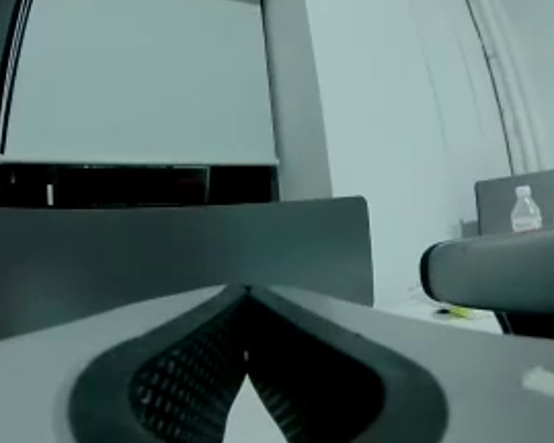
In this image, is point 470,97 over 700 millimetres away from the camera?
Yes.
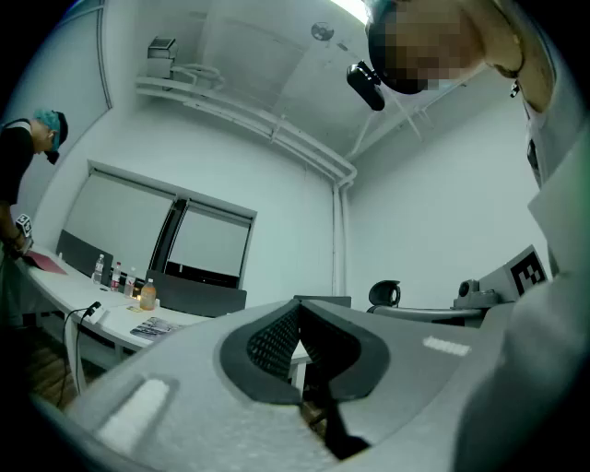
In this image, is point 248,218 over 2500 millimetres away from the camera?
No.
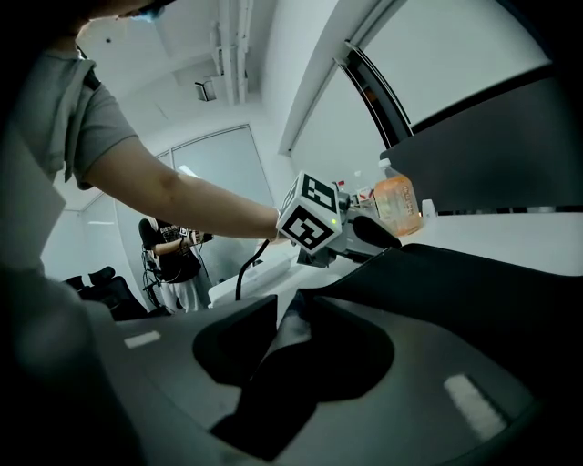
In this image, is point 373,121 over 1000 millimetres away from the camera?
No.
